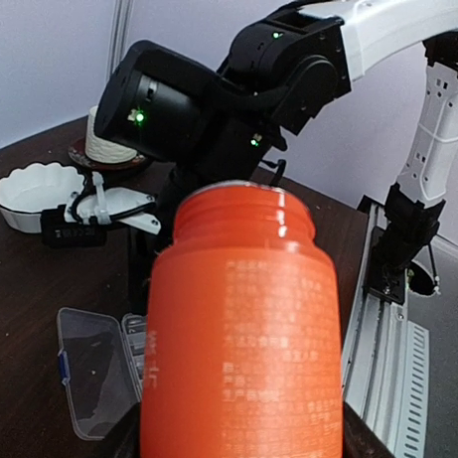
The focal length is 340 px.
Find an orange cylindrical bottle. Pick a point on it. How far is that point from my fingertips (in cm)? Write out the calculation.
Where the fingertips would meet: at (239, 421), depth ≈ 9.3 cm
Orange cylindrical bottle: at (241, 399), depth ≈ 6.0 cm
Forward = object depth - fingertip depth = 6.0 - 9.3 = -3.3 cm
Right of the fingertips ≈ 0.0 cm
Down from the fingertips ≈ -2.4 cm
Distance = sqrt(forward^2 + right^2 + down^2) = sqrt((-3.3)^2 + 0.0^2 + (-2.4)^2) = 4.1 cm
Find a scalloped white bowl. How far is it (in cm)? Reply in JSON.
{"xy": [39, 188], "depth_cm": 45.5}
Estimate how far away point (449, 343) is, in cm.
41.8
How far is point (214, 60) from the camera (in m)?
0.69
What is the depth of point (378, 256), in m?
0.52
